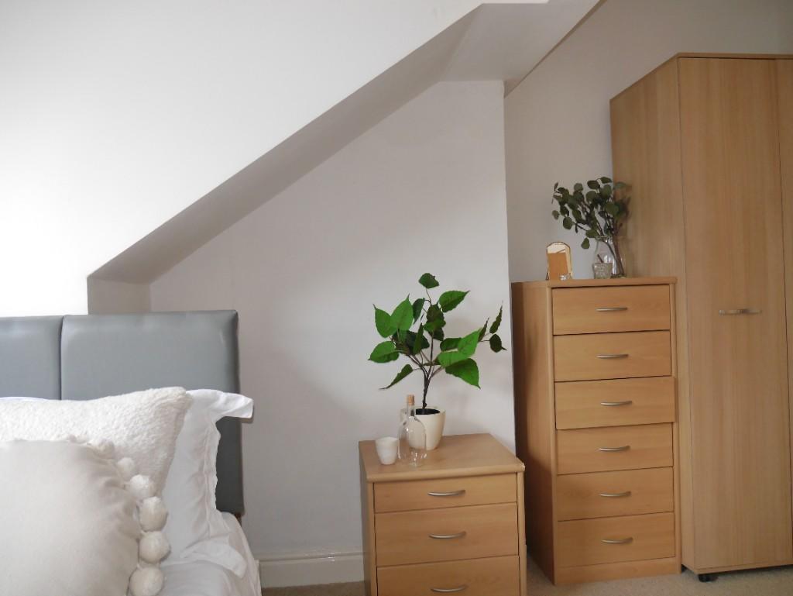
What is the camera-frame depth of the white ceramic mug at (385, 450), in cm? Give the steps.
Edge pixels: (387, 436), (387, 465)
Real size across the view ≈ 9.4 cm
Size in pixels = 465 - 436 = 29 px
Focal length ≈ 640 px
Distance from the camera = focal length · real size / size in pixels = 640 · 9.4 / 29 = 207.4 cm
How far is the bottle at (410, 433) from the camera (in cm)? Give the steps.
Edge pixels: (413, 394), (409, 462)
Real size across the view ≈ 22.2 cm
Size in pixels = √((413 - 409)² + (462 - 394)²) = 68 px
Distance from the camera = focal length · real size / size in pixels = 640 · 22.2 / 68 = 208.9 cm
